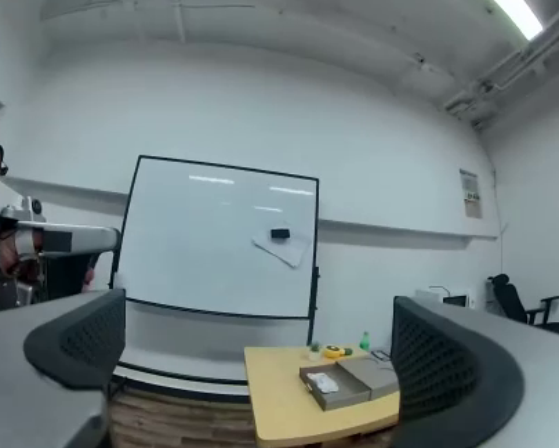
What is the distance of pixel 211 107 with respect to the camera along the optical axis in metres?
1.439

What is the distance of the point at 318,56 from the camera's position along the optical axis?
67.35 inches

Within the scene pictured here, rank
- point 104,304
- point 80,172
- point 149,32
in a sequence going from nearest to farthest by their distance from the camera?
point 104,304, point 80,172, point 149,32

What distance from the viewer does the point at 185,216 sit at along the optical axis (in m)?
1.147

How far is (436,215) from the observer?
71.23 inches

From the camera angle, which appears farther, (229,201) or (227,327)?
(227,327)

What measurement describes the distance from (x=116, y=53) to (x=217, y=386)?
3.130 m

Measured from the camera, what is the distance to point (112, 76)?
49.56 inches

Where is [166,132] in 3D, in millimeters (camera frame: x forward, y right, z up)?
(1331, -841, 683)

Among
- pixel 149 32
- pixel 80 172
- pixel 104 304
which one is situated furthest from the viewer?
pixel 149 32

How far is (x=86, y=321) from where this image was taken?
63 millimetres

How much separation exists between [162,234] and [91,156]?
3.052 feet

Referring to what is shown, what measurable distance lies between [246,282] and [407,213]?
1474 millimetres

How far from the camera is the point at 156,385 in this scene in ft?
4.085

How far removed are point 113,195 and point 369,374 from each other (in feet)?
5.967

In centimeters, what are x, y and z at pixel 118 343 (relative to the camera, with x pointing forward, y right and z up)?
(9.1, -8.9, -7.1)

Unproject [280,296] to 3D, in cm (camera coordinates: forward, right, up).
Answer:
(123.1, 1.3, -43.4)

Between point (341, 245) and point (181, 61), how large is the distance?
2144mm

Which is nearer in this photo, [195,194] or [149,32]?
[195,194]

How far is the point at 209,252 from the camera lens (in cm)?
116.1

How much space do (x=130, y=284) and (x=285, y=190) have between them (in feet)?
3.628

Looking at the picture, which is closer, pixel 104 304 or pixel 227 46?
pixel 104 304

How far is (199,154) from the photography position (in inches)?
53.89
